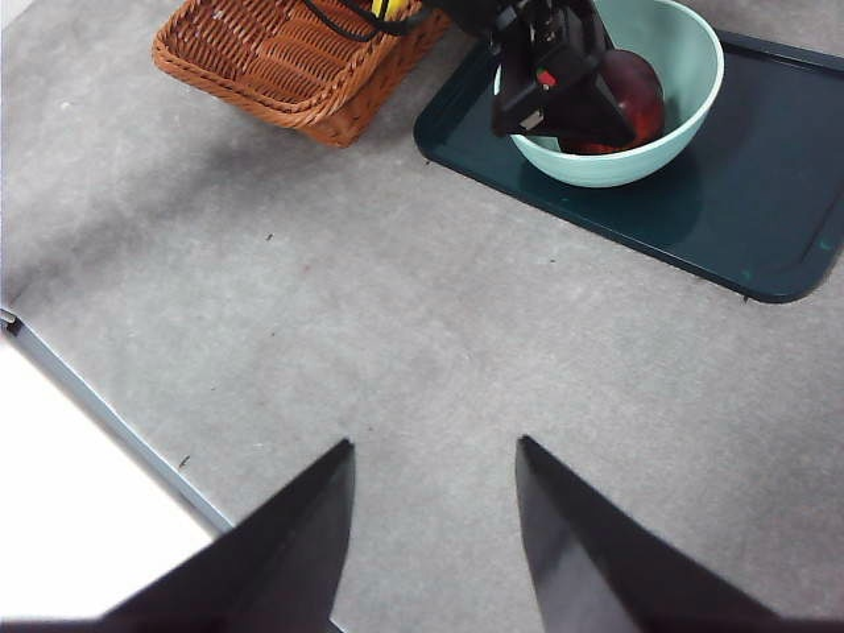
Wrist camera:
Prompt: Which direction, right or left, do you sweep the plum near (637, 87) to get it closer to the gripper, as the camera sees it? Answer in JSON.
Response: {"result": "left"}

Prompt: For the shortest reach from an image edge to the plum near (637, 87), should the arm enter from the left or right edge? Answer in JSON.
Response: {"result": "right"}

